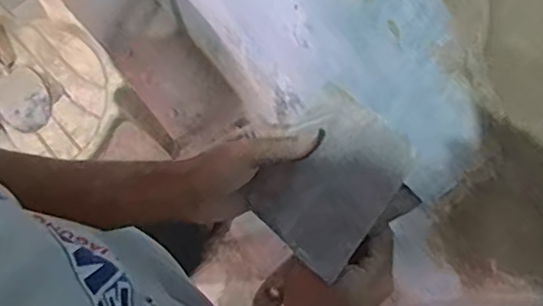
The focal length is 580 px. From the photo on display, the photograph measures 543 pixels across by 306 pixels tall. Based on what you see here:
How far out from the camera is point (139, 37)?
1.721 metres

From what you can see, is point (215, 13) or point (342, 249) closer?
point (342, 249)

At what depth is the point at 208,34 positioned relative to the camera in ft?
4.819

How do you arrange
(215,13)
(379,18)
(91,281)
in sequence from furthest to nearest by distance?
1. (215,13)
2. (379,18)
3. (91,281)

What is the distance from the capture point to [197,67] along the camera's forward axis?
64.67 inches

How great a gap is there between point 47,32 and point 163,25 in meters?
0.518

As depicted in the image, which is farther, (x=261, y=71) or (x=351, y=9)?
(x=261, y=71)

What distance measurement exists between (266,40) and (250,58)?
78 mm

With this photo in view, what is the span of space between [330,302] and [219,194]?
13.5 centimetres

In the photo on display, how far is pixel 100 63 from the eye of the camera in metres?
1.253

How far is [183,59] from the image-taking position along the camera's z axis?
1.664m

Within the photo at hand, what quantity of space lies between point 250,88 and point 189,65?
33.1 cm

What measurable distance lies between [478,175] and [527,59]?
245 millimetres

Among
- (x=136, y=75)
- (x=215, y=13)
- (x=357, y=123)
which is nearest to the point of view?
(x=357, y=123)

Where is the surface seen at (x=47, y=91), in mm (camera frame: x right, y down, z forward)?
(-473, -129, 1223)

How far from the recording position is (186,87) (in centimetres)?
163.6

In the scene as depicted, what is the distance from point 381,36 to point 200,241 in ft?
3.064

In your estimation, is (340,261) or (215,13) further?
(215,13)

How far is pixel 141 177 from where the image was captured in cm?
49.8

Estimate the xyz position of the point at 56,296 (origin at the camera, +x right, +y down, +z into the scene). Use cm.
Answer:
(-11.3, 7.6, 30.6)

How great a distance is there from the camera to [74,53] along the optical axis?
123.1 centimetres

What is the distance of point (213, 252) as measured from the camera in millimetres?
1546

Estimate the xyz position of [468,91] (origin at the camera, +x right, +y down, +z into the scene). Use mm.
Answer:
(219, -68, 642)
